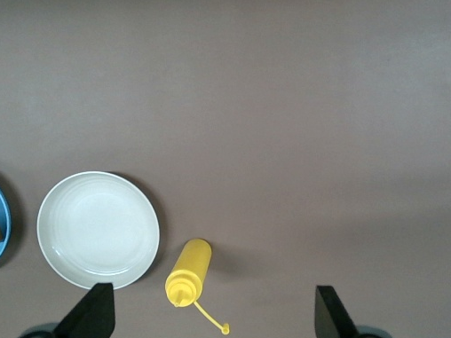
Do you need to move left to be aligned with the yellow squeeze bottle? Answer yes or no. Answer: Yes.
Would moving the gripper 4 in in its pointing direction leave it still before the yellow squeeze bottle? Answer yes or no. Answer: Yes.
